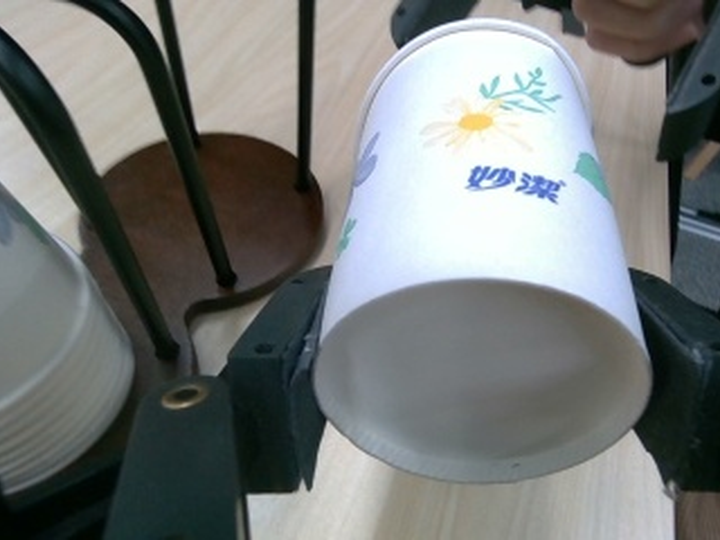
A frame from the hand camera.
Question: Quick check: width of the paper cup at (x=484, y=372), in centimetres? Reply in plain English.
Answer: Measured across, the paper cup at (x=484, y=372) comes to 4.5 cm.

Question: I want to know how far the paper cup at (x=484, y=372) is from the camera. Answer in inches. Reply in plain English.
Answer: The paper cup at (x=484, y=372) appears at a camera distance of 2.7 in.

